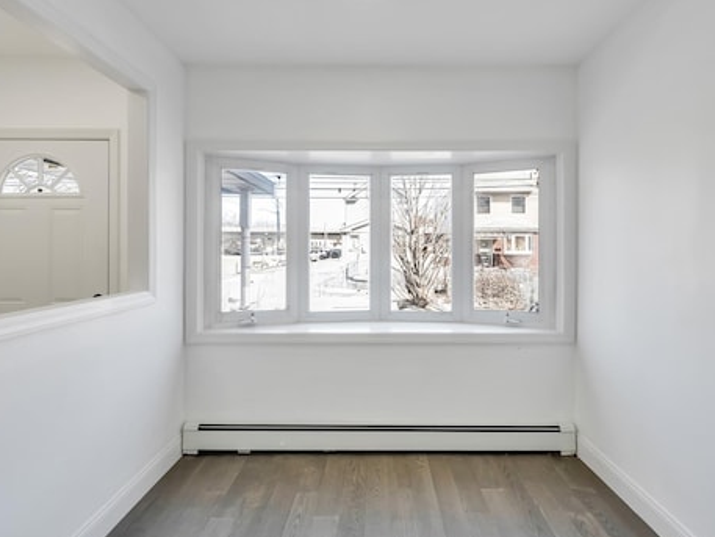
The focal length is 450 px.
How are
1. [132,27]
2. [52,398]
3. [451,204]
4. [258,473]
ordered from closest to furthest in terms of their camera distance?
[52,398], [132,27], [258,473], [451,204]

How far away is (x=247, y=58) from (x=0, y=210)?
1.79 meters

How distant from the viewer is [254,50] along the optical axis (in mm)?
2640

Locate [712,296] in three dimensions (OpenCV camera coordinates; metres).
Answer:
(1.36, 0.11, 1.69)

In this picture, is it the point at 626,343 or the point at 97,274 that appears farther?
the point at 97,274

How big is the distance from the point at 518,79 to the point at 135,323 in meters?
2.63

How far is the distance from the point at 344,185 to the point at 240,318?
121 cm

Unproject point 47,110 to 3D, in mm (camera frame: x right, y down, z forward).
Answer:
(-1929, -993, 2891)

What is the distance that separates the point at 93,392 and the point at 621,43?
3.01 metres

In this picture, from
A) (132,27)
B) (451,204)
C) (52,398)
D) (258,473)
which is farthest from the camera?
(451,204)

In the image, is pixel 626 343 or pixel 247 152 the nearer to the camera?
pixel 626 343

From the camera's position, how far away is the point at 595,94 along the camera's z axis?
2.53 m

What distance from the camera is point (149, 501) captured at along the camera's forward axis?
242cm

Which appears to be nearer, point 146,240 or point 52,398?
point 52,398

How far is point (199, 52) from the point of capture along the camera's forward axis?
2690 millimetres

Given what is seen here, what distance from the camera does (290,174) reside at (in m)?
3.32

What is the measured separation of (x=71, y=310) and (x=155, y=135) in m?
1.09

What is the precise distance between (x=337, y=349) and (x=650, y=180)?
1994 mm

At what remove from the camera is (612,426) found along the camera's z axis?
244 centimetres

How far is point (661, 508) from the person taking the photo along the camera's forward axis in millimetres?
2032

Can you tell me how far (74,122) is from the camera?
2897 mm

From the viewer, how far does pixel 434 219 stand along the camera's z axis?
3.35 metres

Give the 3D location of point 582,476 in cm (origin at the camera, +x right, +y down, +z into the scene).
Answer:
(128, 117, 257)
